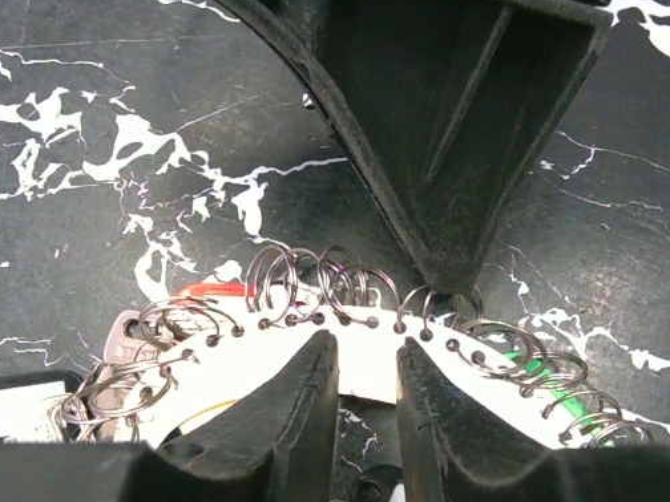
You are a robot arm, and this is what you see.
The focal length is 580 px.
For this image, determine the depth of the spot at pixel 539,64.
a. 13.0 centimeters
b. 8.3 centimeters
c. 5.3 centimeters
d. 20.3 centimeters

a

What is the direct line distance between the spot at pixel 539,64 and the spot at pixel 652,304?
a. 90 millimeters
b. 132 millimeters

a

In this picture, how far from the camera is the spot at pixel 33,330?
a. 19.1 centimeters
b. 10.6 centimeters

a

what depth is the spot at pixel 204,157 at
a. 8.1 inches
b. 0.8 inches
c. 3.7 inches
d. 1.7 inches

a

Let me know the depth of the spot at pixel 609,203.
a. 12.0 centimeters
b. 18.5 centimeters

b

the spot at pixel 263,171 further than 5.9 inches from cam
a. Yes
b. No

a

